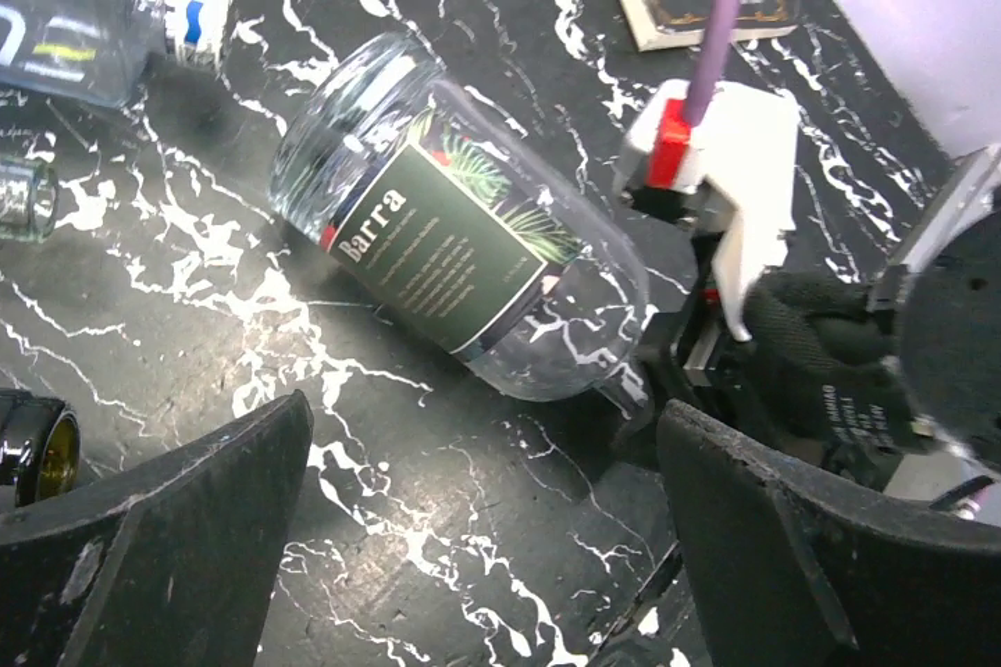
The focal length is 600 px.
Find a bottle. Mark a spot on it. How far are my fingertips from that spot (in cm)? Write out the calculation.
Where the fingertips would meet: pixel (478, 411), depth: about 14.9 cm
Bottle: pixel (444, 214), depth: about 21.8 cm
Ahead = object depth - fingertip depth = 21.8 - 14.9 = 6.9 cm
Right of the fingertips: about -1.4 cm
Down from the fingertips: about -6.3 cm
Straight-line distance = sqrt(ahead^2 + right^2 + down^2) = sqrt(6.9^2 + (-1.4)^2 + (-6.3)^2) = 9.4 cm
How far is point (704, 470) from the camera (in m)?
0.118
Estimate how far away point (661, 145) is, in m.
0.174
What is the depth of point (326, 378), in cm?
28.2
